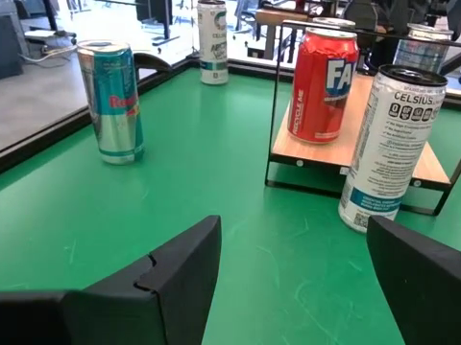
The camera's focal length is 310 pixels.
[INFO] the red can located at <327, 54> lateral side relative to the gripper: Right.
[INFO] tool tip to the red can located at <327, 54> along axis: 23.4 cm.
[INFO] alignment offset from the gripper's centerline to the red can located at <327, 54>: Right by 5.1 cm and up by 6.4 cm.
